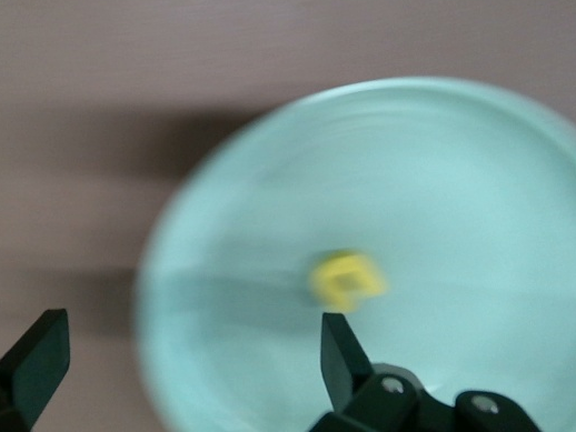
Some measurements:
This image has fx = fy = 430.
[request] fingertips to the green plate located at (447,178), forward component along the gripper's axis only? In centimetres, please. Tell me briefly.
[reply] About 2.4 cm along the axis.
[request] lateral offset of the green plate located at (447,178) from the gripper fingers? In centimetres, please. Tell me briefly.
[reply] 10.5 cm right, more or less.
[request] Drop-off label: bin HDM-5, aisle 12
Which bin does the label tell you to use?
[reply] HDM-5
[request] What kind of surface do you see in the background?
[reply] A plain brownish surface
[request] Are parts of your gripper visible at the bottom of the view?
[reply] Yes, they are
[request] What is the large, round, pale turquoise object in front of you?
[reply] A bowl or plate
